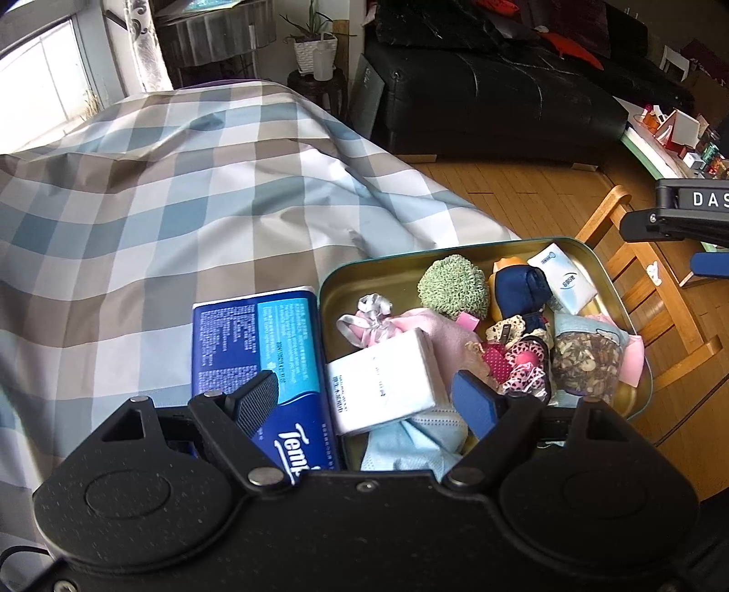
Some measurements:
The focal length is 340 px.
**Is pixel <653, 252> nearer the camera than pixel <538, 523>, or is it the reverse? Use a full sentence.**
Comparing how far pixel <653, 252> and pixel <538, 523> are from the camera, the nearer is pixel <538, 523>.

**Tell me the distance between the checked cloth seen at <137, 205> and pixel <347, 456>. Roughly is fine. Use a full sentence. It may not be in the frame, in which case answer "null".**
The segment joining the checked cloth seen at <137, 205> and pixel <347, 456> has a length of 16 inches.

